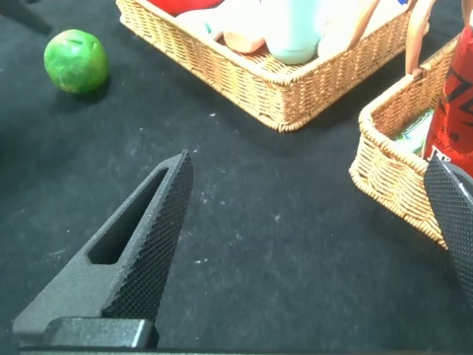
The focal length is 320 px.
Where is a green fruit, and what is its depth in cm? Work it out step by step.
Pixel: (75, 58)
Edges: (49, 75), (102, 48)
Span in the image = sqrt((102 - 49)**2 + (75 - 48)**2) = 59 px
Physical span ~ 6.7 cm
Depth = focal length * physical span / span in the image = 320 * 6.7 / 59 = 36.3 cm
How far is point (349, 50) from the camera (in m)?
0.337
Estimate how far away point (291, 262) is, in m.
0.255
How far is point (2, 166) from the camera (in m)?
0.332
